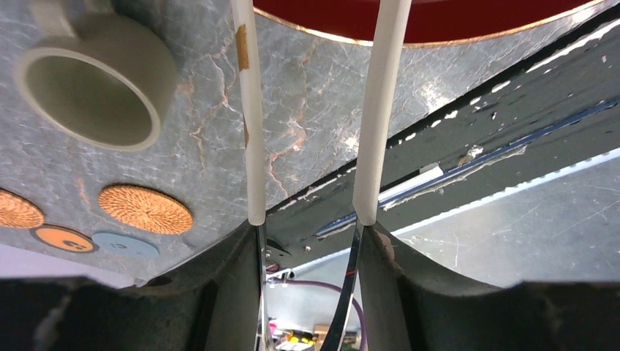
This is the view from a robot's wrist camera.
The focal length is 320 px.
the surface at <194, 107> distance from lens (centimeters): 22.8
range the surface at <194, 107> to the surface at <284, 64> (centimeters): 7.8
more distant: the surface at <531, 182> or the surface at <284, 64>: surface at <531, 182>
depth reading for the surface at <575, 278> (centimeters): 43.4
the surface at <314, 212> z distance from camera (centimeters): 33.8
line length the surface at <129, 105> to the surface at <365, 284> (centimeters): 17.9
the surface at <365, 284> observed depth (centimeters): 12.3
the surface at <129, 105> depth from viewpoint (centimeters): 19.8
